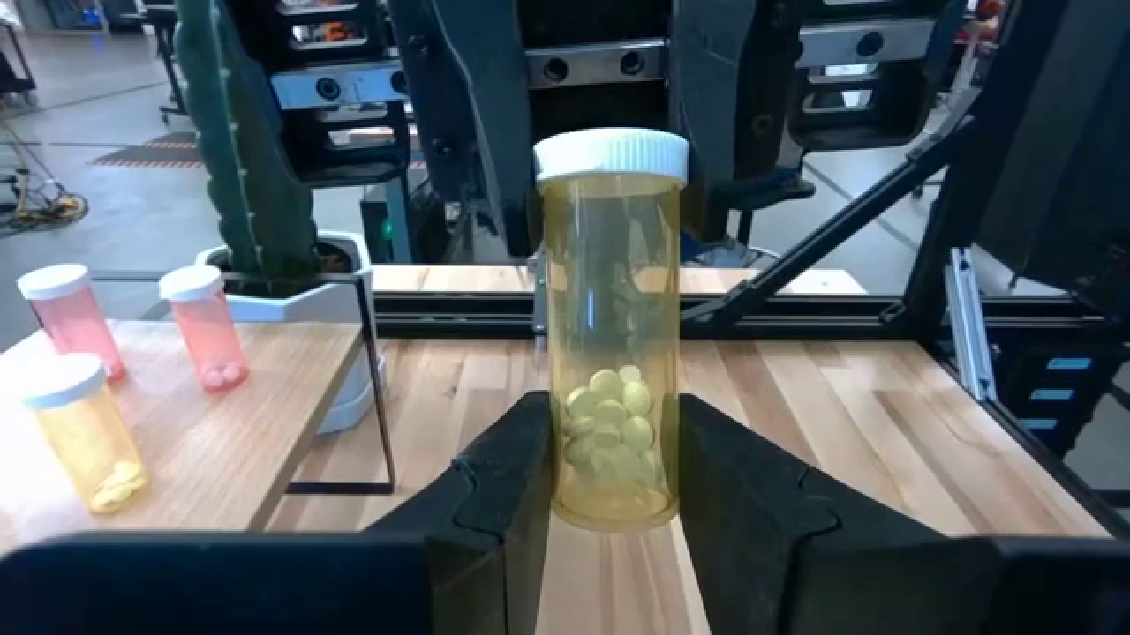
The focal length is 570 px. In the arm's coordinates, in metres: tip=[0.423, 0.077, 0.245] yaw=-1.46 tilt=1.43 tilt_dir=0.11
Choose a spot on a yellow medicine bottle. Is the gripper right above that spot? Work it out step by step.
Yellow medicine bottle: pixel (610, 168)
Where the gripper would land: (621, 421)
Error right in the picture ≈ -0.003 m
Error up in the picture ≈ 0.005 m
Picture right, in the arm's axes = (cos(yaw), sin(yaw)) = (cos(-1.46), sin(-1.46)) = (0.111, -0.994)
Picture up, in the arm's axes = (-sin(yaw), cos(yaw)) = (0.994, 0.111)
Move = error right × picture right + error up × picture up = -0.003 × (0.111, -0.994) + 0.005 × (0.994, 0.111) = (0.005, 0.004) m
Goal = tip + move = (0.423, 0.077) + (0.005, 0.004) = (0.428, 0.081) m
Length of the move = √(0.005² + 0.004²) = 0.006 m
Lined up (within 0.02 m)? 0.006 < 0.02, so yes
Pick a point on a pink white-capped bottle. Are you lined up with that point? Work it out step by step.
Pink white-capped bottle: pixel (189, 284)
Where the gripper would land: (621, 421)
Error right in the picture ≈ -0.196 m
Error up in the picture ≈ 0.164 m
Picture right, in the arm's axes = (cos(yaw), sin(yaw)) = (cos(-1.46), sin(-1.46)) = (0.111, -0.994)
Picture up, in the arm's axes = (-sin(yaw), cos(yaw)) = (0.994, 0.111)
Move = error right × picture right + error up × picture up = -0.196 × (0.111, -0.994) + 0.164 × (0.994, 0.111) = (0.141, 0.213) m
Goal = tip + move = (0.423, 0.077) + (0.141, 0.213) = (0.564, 0.290) m
Length of the move = √(0.141² + 0.213²) = 0.255 m
Lined up (within 0.02 m)? 0.255 ≥ 0.02, so no
